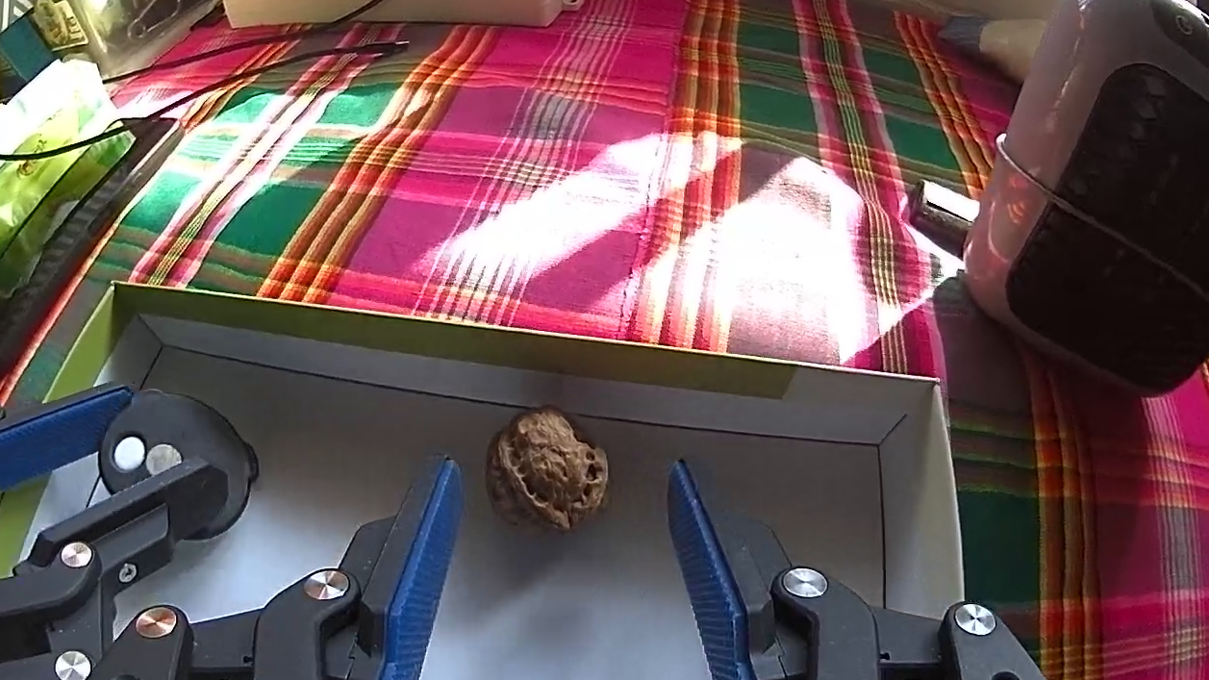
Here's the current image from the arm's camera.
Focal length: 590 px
Prompt: The plaid cloth at [693, 161] is fixed in place. Closer to the camera or farther from it: which way does the walnut have to go to reach it?
Response: farther

Prompt: Hey, quick question: would the walnut be too wide for the gripper if the fingers open to 59mm? True or false?
Response: False.

Prompt: Considering only the image's vertical axis, to reach the walnut, which way does the plaid cloth at [693, 161] need to move?
Response: down

